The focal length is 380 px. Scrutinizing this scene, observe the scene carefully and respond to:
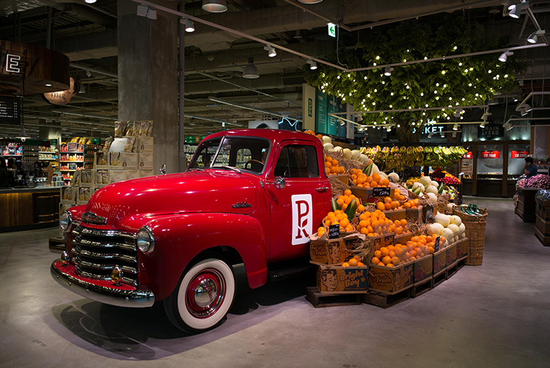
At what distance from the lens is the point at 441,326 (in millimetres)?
3645

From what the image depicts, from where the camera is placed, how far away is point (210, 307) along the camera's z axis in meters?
3.56

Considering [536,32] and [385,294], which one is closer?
[385,294]

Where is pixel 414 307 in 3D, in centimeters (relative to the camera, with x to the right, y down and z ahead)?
(152, 134, 418)

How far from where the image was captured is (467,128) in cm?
2238

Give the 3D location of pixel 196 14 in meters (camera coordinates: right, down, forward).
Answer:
(-2.22, -4.82, 10.90)

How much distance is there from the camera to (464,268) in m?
5.97

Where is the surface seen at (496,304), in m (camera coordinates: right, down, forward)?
(2.48, 1.34, 4.28)

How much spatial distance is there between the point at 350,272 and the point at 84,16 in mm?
10017

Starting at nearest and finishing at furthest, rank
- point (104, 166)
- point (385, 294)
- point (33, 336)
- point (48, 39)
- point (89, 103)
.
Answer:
point (33, 336) < point (385, 294) < point (104, 166) < point (48, 39) < point (89, 103)

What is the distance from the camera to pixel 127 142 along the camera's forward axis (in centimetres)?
696

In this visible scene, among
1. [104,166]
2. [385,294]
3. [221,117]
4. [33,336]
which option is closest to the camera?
[33,336]

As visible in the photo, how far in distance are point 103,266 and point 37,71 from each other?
7.51 m

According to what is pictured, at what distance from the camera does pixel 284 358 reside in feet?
9.75

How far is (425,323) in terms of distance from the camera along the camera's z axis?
3715 mm

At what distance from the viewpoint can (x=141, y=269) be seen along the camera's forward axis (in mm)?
3049

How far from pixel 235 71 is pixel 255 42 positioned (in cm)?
449

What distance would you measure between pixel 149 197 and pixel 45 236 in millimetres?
6505

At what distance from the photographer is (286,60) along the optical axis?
13.0m

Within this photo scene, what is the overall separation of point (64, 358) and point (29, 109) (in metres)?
27.2

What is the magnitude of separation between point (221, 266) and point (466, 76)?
9.42 metres

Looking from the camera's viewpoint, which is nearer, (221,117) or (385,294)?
(385,294)

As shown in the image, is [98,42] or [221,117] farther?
[221,117]
